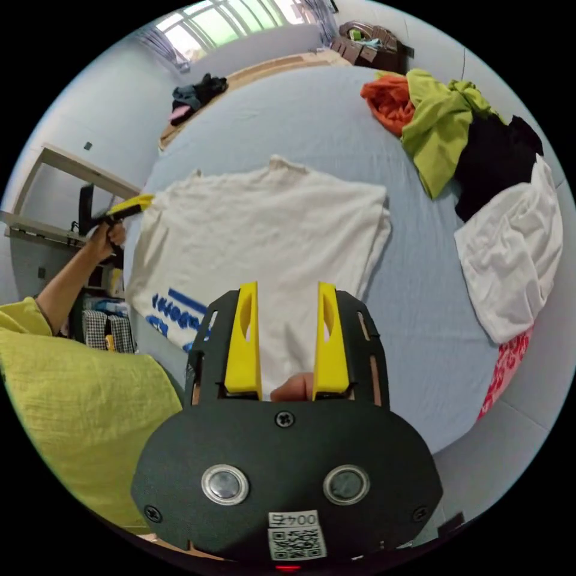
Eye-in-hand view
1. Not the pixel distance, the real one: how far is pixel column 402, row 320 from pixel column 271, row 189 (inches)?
11.1 inches
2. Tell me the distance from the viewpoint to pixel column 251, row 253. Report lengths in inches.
9.9 inches
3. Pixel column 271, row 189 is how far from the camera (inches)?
9.8 inches
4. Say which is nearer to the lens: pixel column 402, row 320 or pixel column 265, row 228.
Pixel column 402, row 320
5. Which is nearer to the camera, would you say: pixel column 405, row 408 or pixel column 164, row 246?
Pixel column 405, row 408
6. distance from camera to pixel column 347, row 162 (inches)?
8.9 inches
